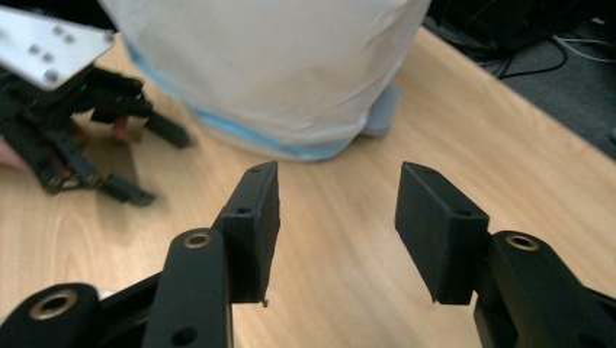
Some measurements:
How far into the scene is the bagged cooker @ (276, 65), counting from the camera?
The bagged cooker @ (276, 65) sits about 17.8 cm away.
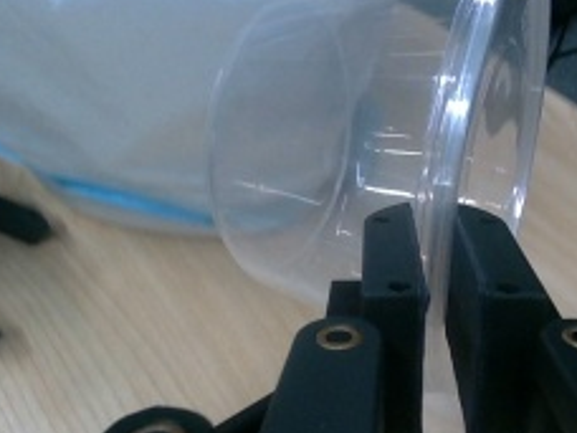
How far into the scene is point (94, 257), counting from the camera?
Point (94, 257) sits about 33.9 cm away.
